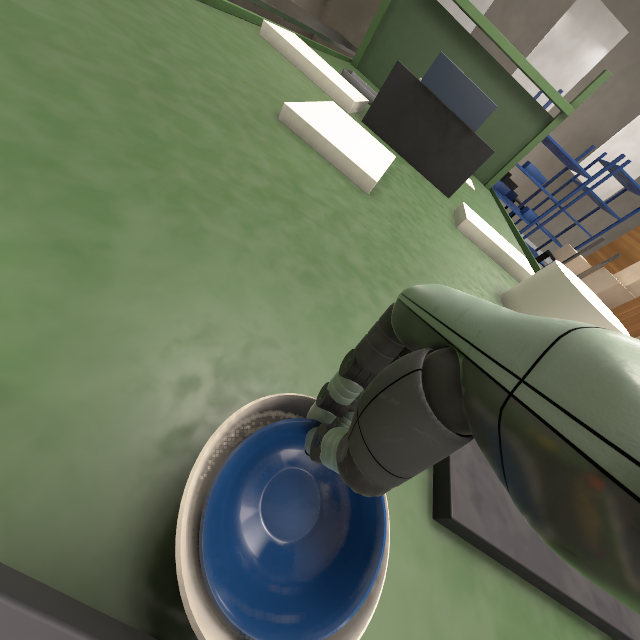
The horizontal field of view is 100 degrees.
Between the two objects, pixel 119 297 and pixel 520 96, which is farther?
pixel 520 96

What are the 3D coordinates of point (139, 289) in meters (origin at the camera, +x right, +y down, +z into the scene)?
(-0.168, -0.028, 0.250)

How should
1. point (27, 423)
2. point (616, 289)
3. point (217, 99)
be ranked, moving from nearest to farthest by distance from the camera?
1. point (27, 423)
2. point (217, 99)
3. point (616, 289)

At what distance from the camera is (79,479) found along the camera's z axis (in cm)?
16.5

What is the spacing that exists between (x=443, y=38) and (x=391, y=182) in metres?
2.385

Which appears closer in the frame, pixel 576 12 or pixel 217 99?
pixel 217 99

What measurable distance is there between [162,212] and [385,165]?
0.749 m

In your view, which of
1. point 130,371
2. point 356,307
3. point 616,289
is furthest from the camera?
point 616,289

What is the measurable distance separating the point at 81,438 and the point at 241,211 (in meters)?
0.327

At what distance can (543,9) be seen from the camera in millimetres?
6704

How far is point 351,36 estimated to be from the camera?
318.2 cm

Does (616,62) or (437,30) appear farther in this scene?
(616,62)

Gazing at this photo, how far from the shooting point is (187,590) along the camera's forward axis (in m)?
0.121

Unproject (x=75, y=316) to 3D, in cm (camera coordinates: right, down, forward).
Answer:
(-19.2, -0.3, 21.1)

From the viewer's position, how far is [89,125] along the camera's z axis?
13.08 inches

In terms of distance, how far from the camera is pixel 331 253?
1.519 feet

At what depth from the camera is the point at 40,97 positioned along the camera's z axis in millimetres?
316

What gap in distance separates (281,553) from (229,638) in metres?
0.054

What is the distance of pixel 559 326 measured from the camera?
0.066m

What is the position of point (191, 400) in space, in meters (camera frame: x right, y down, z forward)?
(-0.106, 0.066, 0.221)

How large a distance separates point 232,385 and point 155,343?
0.075m

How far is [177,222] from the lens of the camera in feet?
1.049

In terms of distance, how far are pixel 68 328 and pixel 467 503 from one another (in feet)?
1.312
